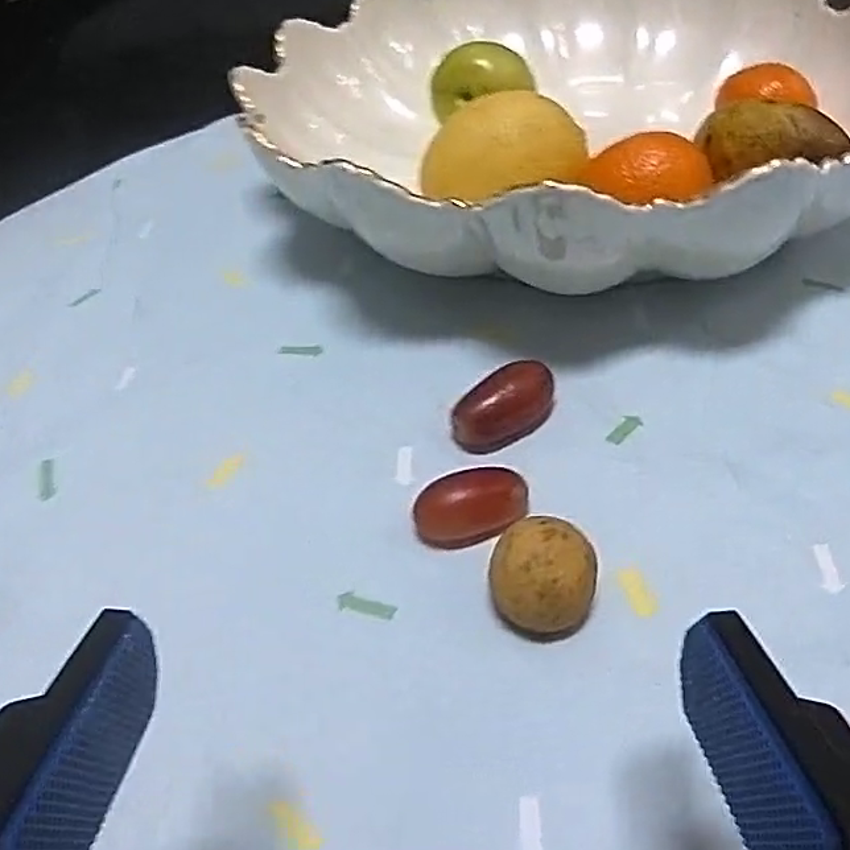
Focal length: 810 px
Would you say the speckled tan round fruit at pixel (545, 570) is wider than 4 cm? True or false?
=> false
checking depth order, the red oval fruit at pixel (516, 397) or the scalloped white bowl at pixel (634, 46) nearer the camera?
=> the red oval fruit
